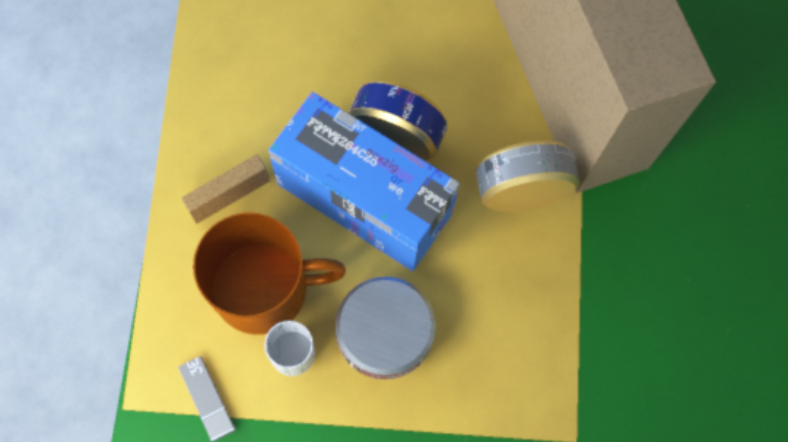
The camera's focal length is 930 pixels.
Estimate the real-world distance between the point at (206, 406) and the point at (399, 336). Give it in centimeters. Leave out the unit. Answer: 17
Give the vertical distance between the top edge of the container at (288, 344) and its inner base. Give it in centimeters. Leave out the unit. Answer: 4
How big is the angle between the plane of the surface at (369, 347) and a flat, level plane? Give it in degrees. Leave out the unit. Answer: 0
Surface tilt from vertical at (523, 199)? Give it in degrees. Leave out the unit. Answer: 0
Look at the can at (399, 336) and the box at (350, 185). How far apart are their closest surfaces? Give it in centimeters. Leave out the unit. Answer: 2
